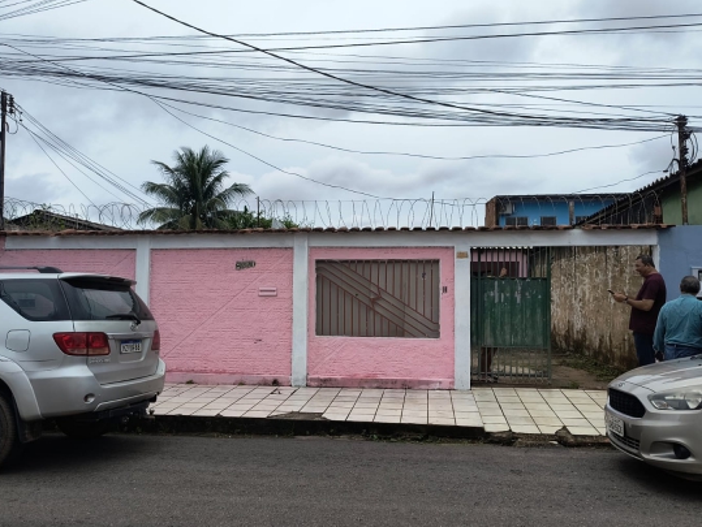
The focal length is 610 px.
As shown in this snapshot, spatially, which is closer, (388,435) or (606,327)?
(388,435)

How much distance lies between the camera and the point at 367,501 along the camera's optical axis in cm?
447

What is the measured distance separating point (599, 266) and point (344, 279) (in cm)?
570

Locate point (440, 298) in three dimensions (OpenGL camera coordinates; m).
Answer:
(1.36, -0.53, -9.16)

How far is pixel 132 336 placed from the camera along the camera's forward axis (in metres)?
5.63

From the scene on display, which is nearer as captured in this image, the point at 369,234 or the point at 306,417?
the point at 306,417

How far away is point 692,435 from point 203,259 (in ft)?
24.0

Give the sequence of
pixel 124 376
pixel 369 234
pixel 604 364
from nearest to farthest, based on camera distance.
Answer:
pixel 124 376 < pixel 369 234 < pixel 604 364

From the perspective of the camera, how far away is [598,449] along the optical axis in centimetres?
626

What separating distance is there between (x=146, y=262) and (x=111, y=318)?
4484 millimetres

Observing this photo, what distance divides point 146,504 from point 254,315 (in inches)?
206

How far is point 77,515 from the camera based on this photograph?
13.6ft

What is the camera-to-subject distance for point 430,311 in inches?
365

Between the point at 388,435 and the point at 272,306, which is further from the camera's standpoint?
the point at 272,306

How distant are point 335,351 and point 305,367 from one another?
0.52 metres

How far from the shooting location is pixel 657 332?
674 centimetres

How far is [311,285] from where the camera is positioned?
9481 millimetres

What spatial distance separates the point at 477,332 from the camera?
365 inches

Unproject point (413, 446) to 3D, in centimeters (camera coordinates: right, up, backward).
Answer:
(66, -195, -641)

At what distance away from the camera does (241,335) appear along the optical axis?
954cm

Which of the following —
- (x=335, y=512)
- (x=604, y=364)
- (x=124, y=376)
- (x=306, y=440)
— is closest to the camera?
(x=335, y=512)

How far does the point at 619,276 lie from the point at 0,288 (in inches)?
383

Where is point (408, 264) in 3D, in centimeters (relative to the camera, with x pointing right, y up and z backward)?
(88, -2, -936)
